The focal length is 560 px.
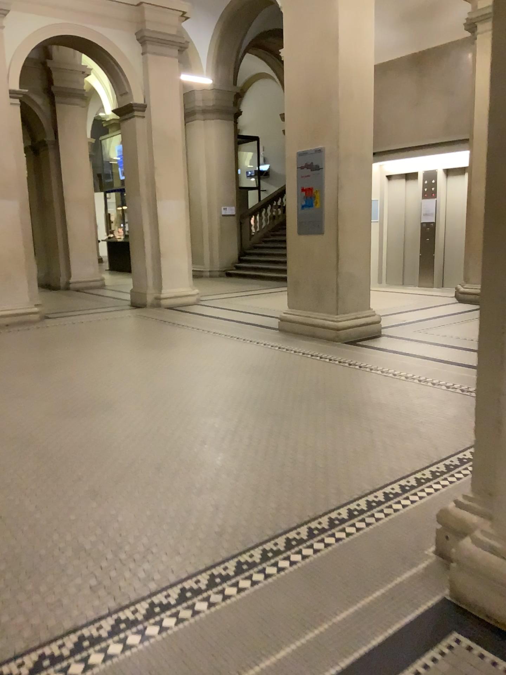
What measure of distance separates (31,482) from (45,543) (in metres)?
0.64

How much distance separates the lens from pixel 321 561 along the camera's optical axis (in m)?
2.14

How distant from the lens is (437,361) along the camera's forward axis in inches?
195

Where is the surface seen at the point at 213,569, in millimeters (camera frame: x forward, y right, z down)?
(2109, -144, 900)

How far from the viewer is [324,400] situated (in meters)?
4.06

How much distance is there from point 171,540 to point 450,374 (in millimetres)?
3021

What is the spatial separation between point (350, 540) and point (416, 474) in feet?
2.36

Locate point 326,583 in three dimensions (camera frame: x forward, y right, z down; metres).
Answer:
(2.02, 0.27, 0.91)

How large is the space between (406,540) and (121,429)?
198 cm

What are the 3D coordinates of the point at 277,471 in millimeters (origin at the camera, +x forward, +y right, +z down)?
(2926, 130, 740)

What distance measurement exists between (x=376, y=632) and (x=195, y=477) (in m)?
1.33

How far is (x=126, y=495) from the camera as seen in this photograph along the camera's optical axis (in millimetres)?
2693

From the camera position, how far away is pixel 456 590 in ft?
6.19

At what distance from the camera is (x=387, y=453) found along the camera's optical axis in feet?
10.2

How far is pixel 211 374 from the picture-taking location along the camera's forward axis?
4.84 meters

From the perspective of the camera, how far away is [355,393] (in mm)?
4223

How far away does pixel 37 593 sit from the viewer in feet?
6.56

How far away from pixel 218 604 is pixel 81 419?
218 centimetres
